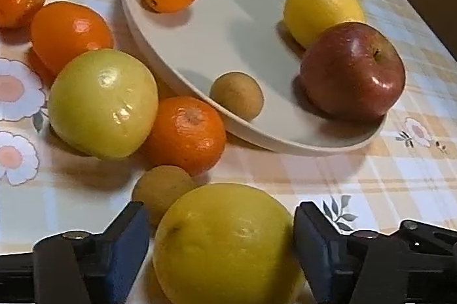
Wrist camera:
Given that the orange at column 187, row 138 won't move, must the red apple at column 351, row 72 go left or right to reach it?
left
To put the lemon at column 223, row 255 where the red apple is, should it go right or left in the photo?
right
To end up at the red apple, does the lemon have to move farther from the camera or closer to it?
farther
